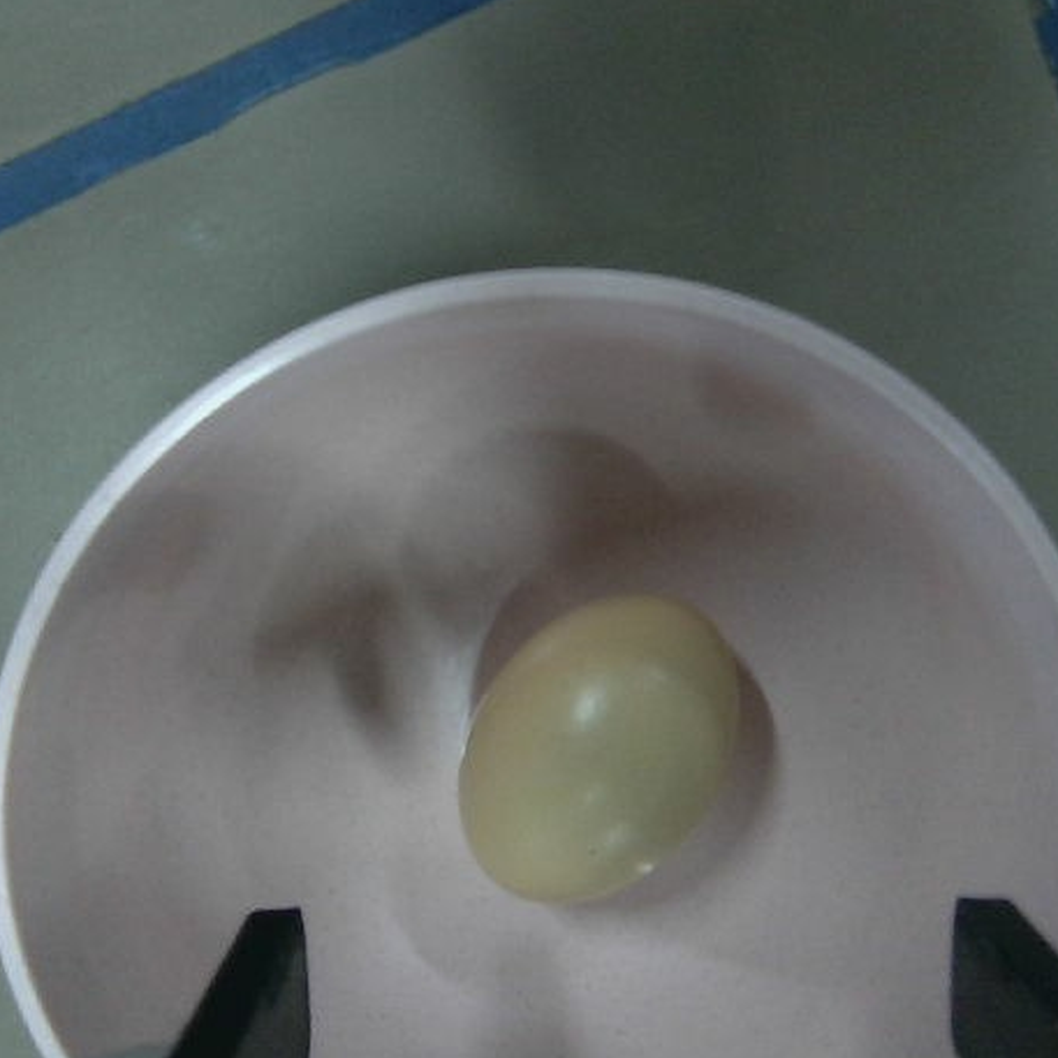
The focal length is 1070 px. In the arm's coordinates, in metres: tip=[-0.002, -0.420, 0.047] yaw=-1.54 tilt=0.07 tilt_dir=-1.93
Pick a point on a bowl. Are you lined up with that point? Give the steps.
Bowl: at (262, 637)
Going straight down, the gripper lands at: (609, 888)
Offset right in the picture ≈ -0.057 m
Offset up in the picture ≈ 0.040 m
Picture right, in the arm's axes = (cos(yaw), sin(yaw)) = (cos(-1.54), sin(-1.54)) = (0.031, -1.000)
Picture up, in the arm's axes = (-sin(yaw), cos(yaw)) = (1.000, 0.031)
Move = offset right × picture right + offset up × picture up = -0.057 × (0.031, -1.000) + 0.040 × (1.000, 0.031) = (0.038, 0.058) m
Target = tip + move = (-0.002, -0.420) + (0.038, 0.058) = (0.036, -0.362) m
Distance to move = √(0.038² + 0.058²) = 0.069 m
Lined up (within 0.02 m)? 0.069 ≥ 0.02, so no
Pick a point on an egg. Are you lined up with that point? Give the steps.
Egg: at (603, 737)
Going straight down, the gripper lands at: (609, 888)
Offset right in the picture ≈ 0.000 m
Offset up in the picture ≈ 0.026 m
Picture right, in the arm's axes = (cos(yaw), sin(yaw)) = (cos(-1.54), sin(-1.54)) = (0.031, -1.000)
Picture up, in the arm's axes = (-sin(yaw), cos(yaw)) = (1.000, 0.031)
Move = offset right × picture right + offset up × picture up = 0.000 × (0.031, -1.000) + 0.026 × (1.000, 0.031) = (0.026, 0.001) m
Target = tip + move = (-0.002, -0.420) + (0.026, 0.001) = (0.024, -0.419) m
Distance to move = √(0.026² + 0.001²) = 0.026 m
Lined up (within 0.02 m)? 0.026 ≥ 0.02, so no
